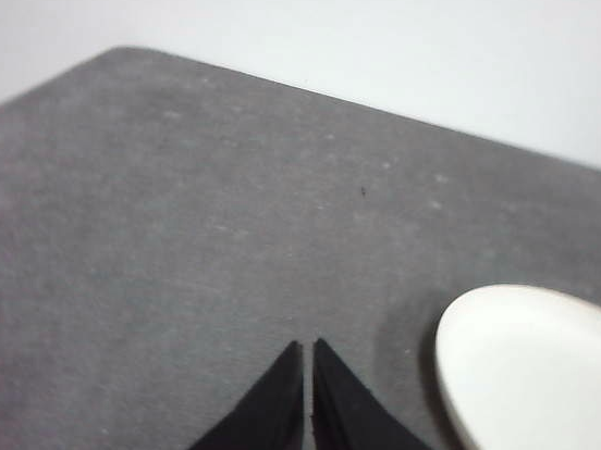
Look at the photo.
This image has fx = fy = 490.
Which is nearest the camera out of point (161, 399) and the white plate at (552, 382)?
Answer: Point (161, 399) is the nearer one.
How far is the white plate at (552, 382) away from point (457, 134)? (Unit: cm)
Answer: approx 45.7 cm
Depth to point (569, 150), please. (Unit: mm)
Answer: It's about 717 mm away.
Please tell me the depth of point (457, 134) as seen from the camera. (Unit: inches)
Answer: Its depth is about 27.6 in.
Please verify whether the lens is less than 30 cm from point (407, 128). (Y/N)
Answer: N
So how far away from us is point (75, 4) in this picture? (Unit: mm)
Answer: The camera is 669 mm from point (75, 4).
